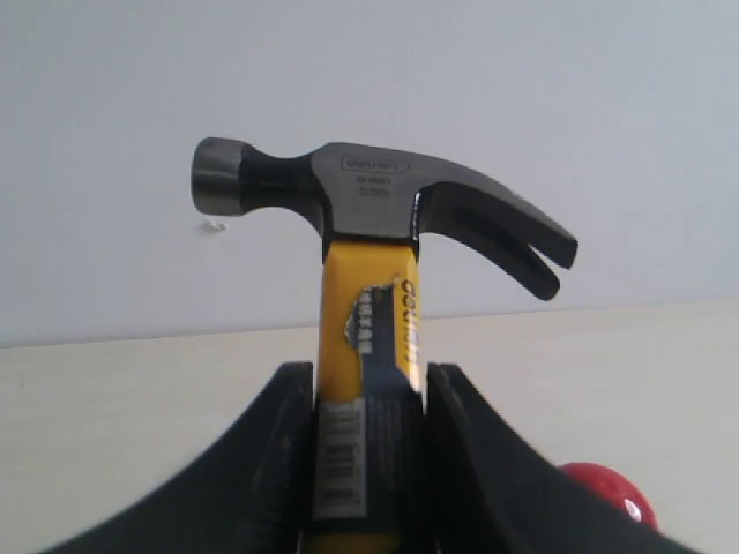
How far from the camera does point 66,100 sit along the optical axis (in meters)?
0.458

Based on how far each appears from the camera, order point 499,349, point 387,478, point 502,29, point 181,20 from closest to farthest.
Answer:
point 387,478 → point 181,20 → point 502,29 → point 499,349

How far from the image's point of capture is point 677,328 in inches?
31.68

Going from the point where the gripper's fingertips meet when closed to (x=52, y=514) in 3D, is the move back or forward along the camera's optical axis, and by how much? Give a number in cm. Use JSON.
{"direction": "forward", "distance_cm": 29.0}

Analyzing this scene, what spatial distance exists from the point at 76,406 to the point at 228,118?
0.935 ft

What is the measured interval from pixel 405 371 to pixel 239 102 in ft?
1.446

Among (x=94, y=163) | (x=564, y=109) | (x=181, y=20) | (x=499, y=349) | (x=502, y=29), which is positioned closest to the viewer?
(x=181, y=20)

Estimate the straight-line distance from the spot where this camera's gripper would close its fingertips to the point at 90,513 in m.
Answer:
0.391

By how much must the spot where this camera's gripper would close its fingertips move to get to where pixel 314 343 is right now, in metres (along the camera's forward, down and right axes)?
(0.518, 0.071, -0.061)

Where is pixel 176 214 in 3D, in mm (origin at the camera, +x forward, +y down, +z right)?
(533, -35, -179)

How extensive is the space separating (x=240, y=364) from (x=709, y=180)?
0.618 metres

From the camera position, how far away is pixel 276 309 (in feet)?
2.046

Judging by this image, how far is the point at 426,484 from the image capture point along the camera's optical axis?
91 millimetres

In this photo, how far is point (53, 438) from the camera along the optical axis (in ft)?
1.538

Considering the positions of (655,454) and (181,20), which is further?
(655,454)

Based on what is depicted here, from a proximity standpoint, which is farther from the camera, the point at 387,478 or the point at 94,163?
the point at 94,163

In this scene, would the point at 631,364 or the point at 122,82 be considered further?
the point at 631,364

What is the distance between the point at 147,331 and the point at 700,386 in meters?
0.638

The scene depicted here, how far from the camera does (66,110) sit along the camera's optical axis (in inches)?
18.15

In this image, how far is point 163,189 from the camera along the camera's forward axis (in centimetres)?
51.8

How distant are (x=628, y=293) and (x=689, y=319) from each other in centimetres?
11.8

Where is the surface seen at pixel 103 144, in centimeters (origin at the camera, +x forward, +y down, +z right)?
(48.3, -9.0, -22.2)

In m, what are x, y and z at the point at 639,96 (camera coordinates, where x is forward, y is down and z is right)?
(0.627, -0.170, 0.297)

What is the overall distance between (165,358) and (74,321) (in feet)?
0.302

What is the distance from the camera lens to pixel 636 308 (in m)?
0.838

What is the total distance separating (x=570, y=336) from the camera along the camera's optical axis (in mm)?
742

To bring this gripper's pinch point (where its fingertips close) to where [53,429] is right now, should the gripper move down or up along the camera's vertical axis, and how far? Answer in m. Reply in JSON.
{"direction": "down", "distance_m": 0.116}
